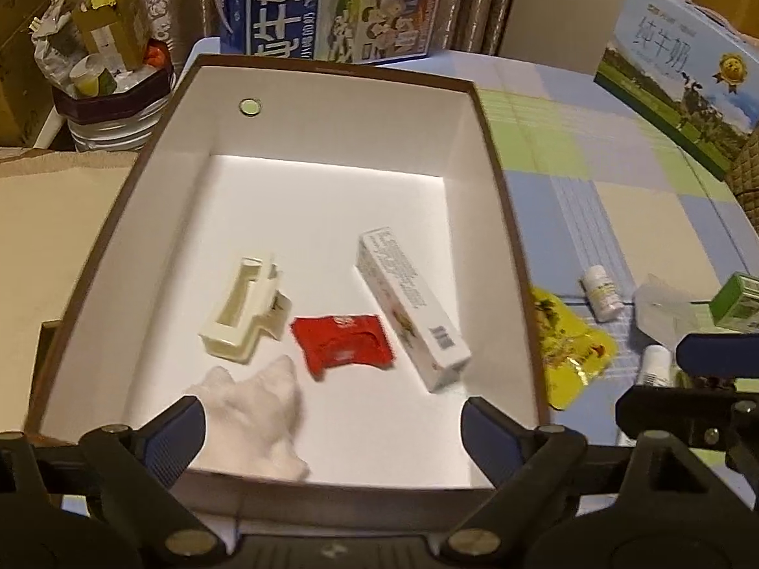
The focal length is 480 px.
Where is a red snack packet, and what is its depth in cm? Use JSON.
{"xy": [343, 339], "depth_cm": 32.9}
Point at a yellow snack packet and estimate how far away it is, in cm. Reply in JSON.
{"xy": [577, 350], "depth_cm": 35.2}
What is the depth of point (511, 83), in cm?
61.6
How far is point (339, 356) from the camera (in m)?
0.335
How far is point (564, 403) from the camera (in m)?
0.334
